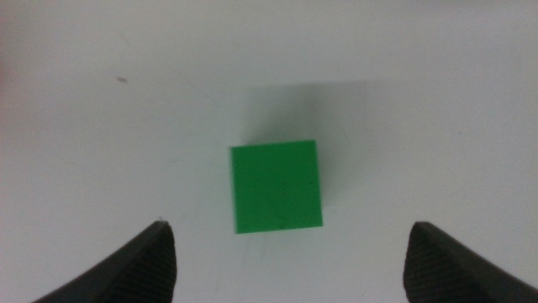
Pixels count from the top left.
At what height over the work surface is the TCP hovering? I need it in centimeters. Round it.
About 15 centimeters
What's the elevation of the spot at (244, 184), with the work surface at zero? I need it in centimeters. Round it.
About 5 centimeters
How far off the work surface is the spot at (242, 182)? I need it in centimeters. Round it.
About 5 centimeters
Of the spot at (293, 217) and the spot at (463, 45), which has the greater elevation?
The spot at (293, 217)
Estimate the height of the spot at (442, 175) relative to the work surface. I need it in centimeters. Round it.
About 0 centimeters
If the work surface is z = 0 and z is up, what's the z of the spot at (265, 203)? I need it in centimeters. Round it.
About 5 centimeters
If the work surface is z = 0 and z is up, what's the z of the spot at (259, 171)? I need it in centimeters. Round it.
About 5 centimeters
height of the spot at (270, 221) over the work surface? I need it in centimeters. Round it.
About 5 centimeters
